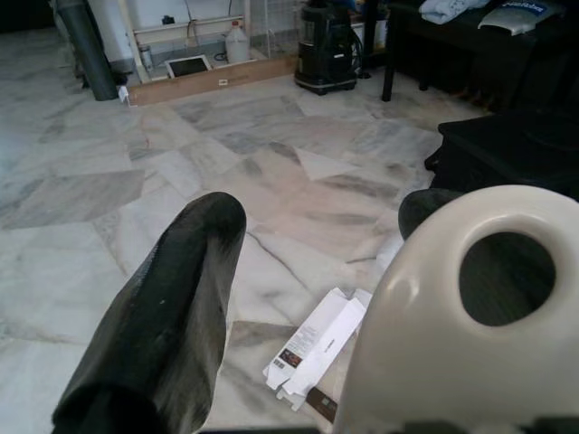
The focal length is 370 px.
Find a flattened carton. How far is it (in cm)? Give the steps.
Pixel: (317, 344)
Opposite edges: (299, 327), (336, 355)
Apparent size = √((336 − 299)² + (355 − 327)²) = 46 px
True size ≈ 10.4 cm
Distance = focal length × true size ÷ apparent size = 370 × 10.4 ÷ 46 = 83.7 cm
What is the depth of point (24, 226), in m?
1.225
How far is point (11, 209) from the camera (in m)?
1.299
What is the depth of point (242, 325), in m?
0.918
